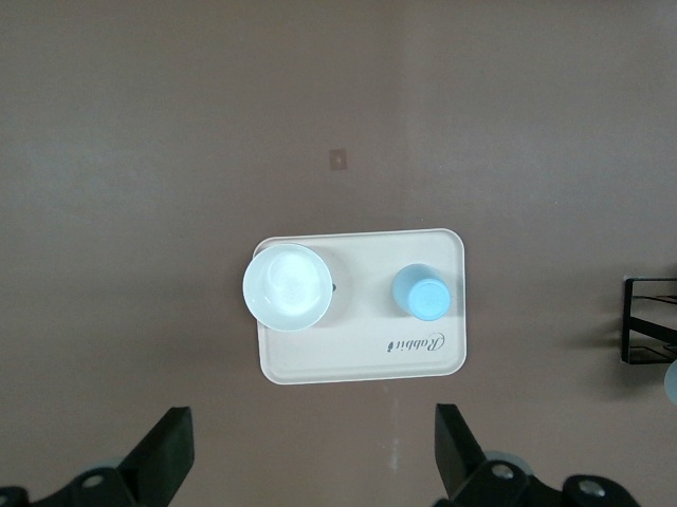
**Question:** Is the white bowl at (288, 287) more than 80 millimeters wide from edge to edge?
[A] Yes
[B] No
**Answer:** [A] Yes

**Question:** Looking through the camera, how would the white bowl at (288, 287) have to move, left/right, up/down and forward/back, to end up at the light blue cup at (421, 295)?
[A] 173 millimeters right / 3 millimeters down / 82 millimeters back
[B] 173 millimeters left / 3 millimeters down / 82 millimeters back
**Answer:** [A] 173 millimeters right / 3 millimeters down / 82 millimeters back

